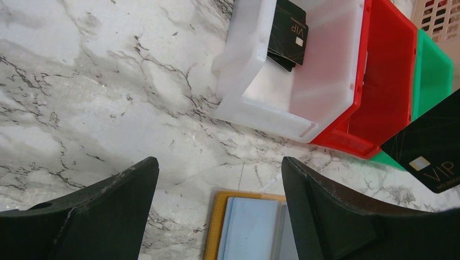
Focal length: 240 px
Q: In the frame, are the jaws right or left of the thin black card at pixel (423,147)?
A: Left.
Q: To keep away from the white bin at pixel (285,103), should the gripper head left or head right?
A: Left.
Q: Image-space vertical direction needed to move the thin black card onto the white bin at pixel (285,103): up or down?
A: Up.
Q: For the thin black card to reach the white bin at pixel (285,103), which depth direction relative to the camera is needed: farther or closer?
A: Farther.
